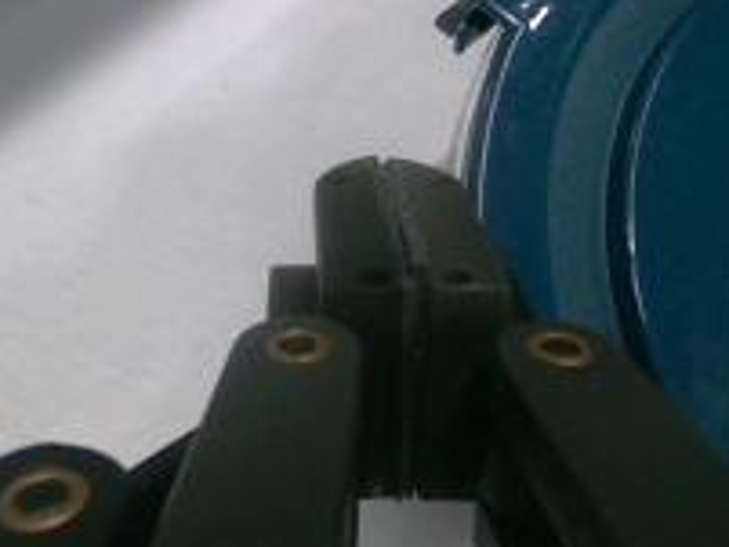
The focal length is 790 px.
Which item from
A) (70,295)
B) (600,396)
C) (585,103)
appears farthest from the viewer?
(70,295)

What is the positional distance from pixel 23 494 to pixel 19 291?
0.318ft

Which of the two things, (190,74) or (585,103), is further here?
(190,74)

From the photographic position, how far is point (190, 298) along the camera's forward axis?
0.155 meters

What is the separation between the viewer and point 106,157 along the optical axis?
15.9 cm

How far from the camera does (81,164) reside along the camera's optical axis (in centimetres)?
15.8

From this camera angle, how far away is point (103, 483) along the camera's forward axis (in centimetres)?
6.2

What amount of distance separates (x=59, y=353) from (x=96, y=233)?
25 mm

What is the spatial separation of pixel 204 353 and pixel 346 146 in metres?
0.054

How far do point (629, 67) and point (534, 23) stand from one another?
15 mm

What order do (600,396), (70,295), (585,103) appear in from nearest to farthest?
1. (600,396)
2. (585,103)
3. (70,295)

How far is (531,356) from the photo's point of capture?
0.077 metres

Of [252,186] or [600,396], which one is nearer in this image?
[600,396]

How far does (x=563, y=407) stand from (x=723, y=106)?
0.218ft

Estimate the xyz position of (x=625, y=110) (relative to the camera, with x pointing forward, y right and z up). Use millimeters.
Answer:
(112, 37, 23)

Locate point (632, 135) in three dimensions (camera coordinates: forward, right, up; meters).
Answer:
(0.107, 0.036, 0.019)

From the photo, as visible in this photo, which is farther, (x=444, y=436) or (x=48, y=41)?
(x=48, y=41)

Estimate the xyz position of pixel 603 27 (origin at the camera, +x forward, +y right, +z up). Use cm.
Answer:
(11.3, 3.4, 3.5)

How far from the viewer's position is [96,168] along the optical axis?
6.23 inches

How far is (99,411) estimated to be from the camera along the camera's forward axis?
14.6 centimetres

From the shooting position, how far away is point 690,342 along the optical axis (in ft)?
0.313

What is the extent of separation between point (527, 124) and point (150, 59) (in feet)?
0.331

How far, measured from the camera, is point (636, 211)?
9.6 cm
